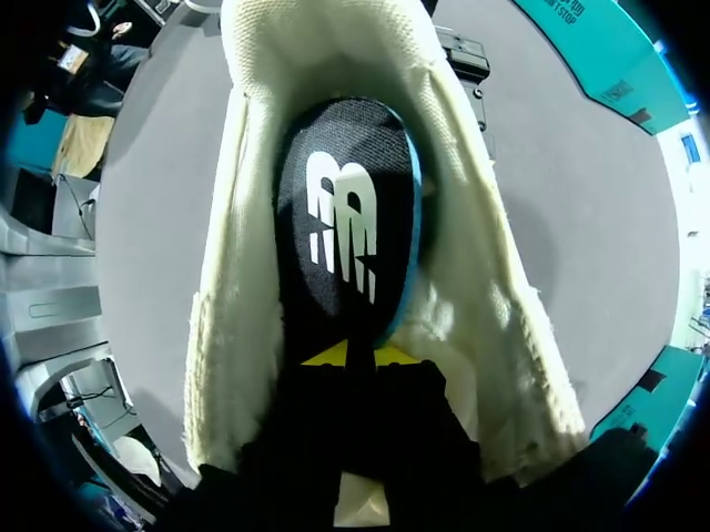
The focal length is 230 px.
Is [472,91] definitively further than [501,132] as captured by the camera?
No

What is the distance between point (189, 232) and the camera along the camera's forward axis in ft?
0.47

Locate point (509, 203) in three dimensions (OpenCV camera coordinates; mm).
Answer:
(97, -34, 128)

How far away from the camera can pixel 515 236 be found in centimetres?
12.8

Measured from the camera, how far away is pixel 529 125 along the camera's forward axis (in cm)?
12.6

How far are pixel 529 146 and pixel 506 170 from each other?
1.39 inches

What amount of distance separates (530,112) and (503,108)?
3.0 centimetres

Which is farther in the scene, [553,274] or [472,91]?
[553,274]

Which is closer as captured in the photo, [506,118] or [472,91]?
[472,91]

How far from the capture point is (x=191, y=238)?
14.2cm

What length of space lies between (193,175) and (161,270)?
8.4 centimetres

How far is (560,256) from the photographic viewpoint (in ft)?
0.41

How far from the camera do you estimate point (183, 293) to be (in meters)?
0.14

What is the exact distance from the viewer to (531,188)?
126 mm

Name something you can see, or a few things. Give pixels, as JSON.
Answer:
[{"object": "insole", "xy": [345, 211]}]

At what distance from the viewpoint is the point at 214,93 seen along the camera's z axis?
14.3cm

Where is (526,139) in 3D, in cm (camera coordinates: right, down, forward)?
(12.4, -8.6, 12.6)

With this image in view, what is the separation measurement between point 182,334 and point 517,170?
280 millimetres
